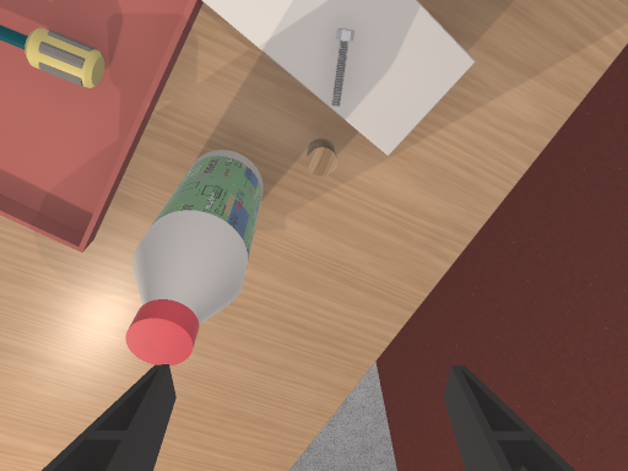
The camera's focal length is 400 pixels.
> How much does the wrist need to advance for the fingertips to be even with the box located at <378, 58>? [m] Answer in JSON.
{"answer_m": 0.206}
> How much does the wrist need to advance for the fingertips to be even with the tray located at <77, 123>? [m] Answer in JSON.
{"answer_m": 0.236}
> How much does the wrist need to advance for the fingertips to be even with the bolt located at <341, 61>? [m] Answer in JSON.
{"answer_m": 0.199}
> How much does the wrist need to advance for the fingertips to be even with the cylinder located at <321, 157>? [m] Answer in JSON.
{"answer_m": 0.221}
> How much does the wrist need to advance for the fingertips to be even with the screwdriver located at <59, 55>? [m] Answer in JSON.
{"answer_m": 0.207}
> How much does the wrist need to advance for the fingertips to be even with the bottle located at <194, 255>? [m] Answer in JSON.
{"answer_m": 0.103}
